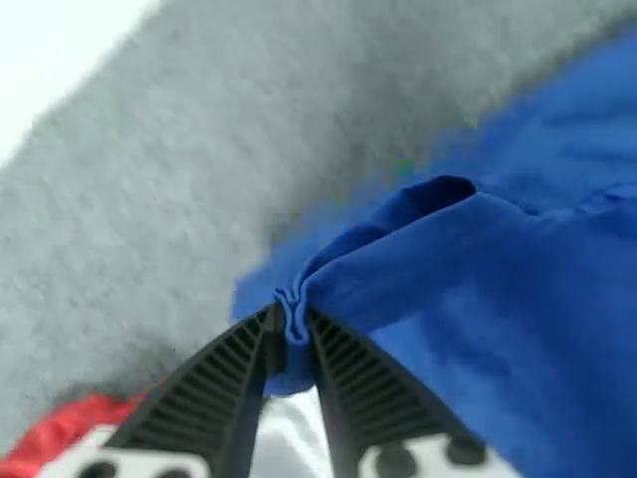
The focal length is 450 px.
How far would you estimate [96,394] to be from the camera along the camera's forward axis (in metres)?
0.31

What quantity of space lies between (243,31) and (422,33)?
112 mm

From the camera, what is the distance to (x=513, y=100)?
0.24m

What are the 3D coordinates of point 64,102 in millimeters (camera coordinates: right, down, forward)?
(-181, -99, 324)

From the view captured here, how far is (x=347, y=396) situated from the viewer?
94mm

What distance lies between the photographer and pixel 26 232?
331 mm

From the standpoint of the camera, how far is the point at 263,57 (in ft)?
0.93

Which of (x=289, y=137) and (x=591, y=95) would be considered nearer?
(x=591, y=95)

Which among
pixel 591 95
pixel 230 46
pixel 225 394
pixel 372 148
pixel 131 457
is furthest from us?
pixel 230 46

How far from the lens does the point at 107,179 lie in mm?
312

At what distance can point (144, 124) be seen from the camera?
305mm

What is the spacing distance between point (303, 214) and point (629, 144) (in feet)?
0.54

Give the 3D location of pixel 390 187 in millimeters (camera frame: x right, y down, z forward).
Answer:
(43, -30, 259)

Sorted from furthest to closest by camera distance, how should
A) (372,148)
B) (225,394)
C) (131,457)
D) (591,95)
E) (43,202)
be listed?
(43,202) > (372,148) > (591,95) > (225,394) > (131,457)

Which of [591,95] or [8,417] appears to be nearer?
[591,95]

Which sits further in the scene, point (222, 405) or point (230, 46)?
point (230, 46)

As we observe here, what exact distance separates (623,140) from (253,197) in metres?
0.19

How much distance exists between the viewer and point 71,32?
0.32 meters

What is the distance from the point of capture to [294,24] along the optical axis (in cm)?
27.7

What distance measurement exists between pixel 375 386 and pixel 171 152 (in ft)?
0.81

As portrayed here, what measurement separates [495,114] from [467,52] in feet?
0.12

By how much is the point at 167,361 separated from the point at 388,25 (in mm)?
251

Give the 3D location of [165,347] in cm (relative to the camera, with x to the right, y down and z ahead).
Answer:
(-10.0, 7.1, 29.8)
